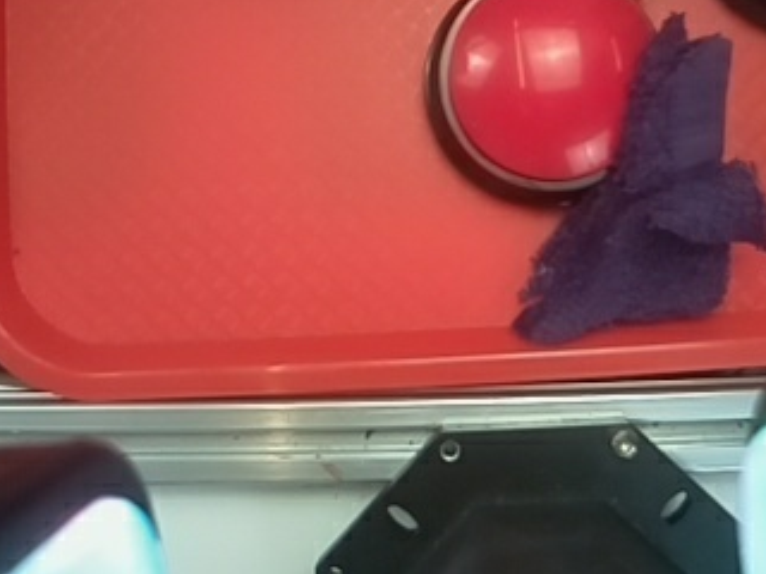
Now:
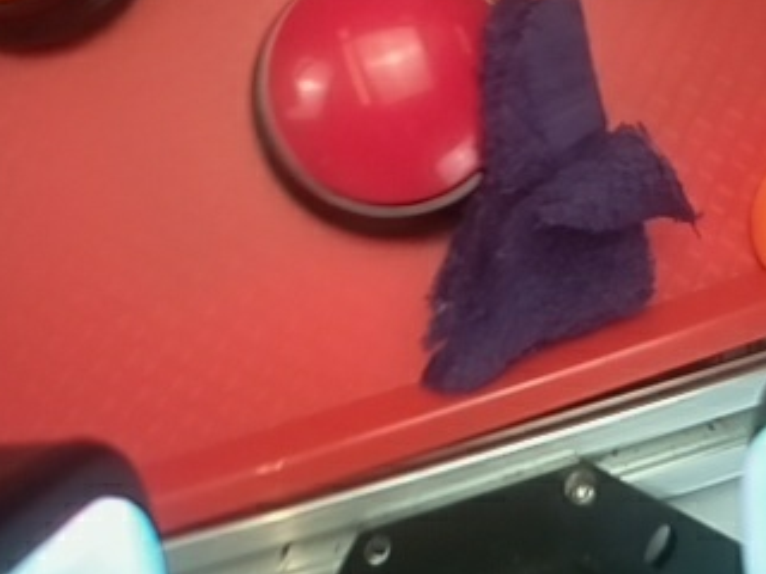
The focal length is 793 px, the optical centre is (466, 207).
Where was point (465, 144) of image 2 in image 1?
[597, 141]
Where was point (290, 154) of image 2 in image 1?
[451, 113]
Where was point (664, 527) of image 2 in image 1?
[682, 493]
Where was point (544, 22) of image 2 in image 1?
[698, 62]
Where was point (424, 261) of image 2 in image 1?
[538, 229]
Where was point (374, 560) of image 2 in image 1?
[446, 458]
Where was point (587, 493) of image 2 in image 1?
[630, 449]
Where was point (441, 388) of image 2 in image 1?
[528, 336]
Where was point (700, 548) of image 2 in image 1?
[706, 517]
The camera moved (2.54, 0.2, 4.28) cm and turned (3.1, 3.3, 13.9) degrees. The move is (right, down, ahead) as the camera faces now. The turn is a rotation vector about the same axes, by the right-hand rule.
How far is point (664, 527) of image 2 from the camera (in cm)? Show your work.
Same point in image 1: (682, 493)
Lens distortion: small
With the camera's turn undone = (682, 493) rotated by (-3.1, -3.3, -13.9) degrees = (705, 481)
Shift in y = 481 - 527 = -46 px
Pixels from centre = 481 - 207 = 274 px
Depth = (focal length * move down - pixels from centre * move ahead) / shift = (793 * 0.2 - 274 * 4.28) / (-46) = (158.6 - 1172.72) / (-46) = -1014.12 / (-46) = 22.0 cm
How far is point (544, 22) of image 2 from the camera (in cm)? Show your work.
Same point in image 1: (698, 62)
Lens distortion: small
With the camera's turn undone = (698, 62) rotated by (-3.1, -3.3, -13.9) degrees = (612, 63)
Shift in x = 612 - 544 = 68 px
Pixels from centre = 612 - 466 = 146 px
Depth = (focal length * move right - pixels from centre * move ahead) / shift = (793 * 2.54 - 146 * 4.28) / 68 = (2014.22 - 624.88) / 68 = 1389.34 / 68 = 20.4 cm
